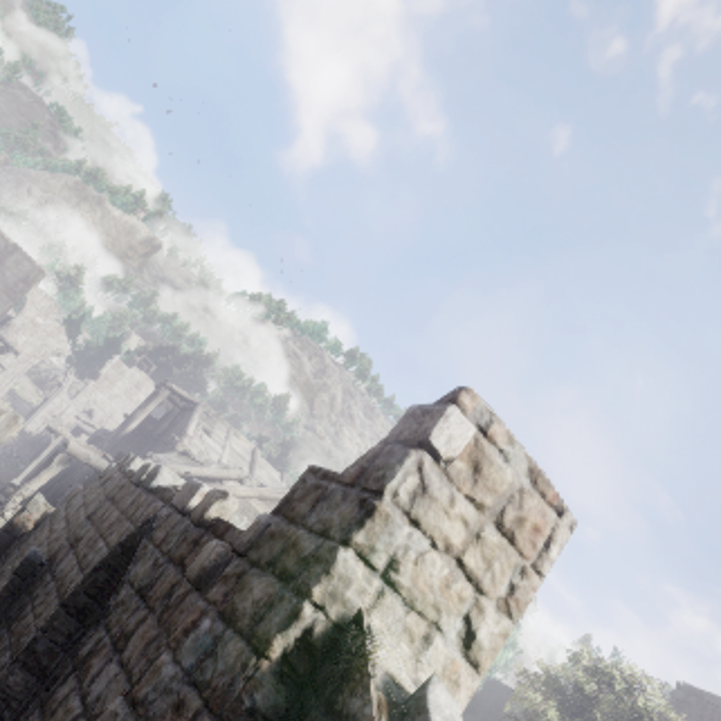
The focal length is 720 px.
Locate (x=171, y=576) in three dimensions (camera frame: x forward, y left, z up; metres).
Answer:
(6.94, 1.74, -1.99)

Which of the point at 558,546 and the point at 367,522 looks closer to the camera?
the point at 367,522

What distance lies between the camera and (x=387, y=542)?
14.2ft

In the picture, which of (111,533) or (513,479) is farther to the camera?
(111,533)

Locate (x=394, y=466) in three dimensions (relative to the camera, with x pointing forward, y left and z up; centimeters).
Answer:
(448, -22, -64)

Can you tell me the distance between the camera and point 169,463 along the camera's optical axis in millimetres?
32940

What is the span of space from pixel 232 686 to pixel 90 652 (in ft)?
12.4

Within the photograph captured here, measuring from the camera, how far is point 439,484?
4468 millimetres

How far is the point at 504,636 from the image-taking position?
4639 millimetres

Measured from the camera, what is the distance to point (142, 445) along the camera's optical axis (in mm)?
48357

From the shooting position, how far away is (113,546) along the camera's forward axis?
934 cm

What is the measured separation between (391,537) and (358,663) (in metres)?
0.77

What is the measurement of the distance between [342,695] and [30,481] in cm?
2447

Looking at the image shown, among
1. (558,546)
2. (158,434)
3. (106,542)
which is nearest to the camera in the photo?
(558,546)

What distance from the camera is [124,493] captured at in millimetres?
11118

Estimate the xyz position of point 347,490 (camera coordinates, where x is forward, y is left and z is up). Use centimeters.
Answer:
(471, 8, -83)

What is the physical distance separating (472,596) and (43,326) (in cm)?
7301

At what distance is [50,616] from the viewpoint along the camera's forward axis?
362 inches

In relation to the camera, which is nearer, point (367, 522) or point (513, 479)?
point (367, 522)

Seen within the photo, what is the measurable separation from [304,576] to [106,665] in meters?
3.26

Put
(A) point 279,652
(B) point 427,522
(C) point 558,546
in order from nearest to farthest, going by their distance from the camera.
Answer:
(A) point 279,652
(B) point 427,522
(C) point 558,546

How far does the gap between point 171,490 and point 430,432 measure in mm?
5560

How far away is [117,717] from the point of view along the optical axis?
4704 millimetres
